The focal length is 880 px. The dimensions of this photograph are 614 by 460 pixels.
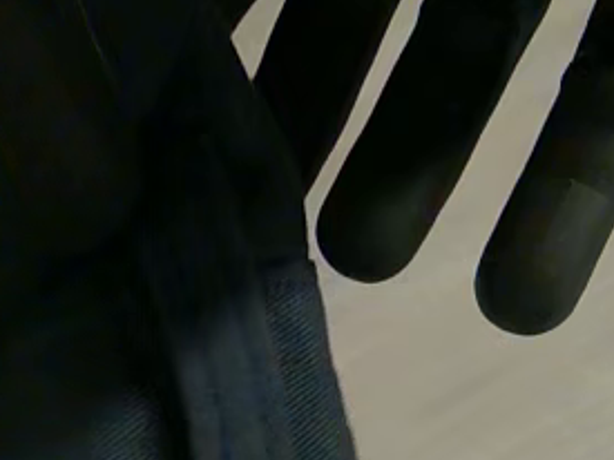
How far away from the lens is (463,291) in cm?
56.1

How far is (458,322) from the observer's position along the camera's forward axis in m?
0.560

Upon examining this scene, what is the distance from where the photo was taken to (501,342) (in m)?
0.555

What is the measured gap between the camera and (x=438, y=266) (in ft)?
1.853

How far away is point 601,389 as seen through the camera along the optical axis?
546 mm

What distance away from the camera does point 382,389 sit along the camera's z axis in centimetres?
56.2

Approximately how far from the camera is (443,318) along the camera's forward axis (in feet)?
1.843

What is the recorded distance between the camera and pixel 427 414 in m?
0.557
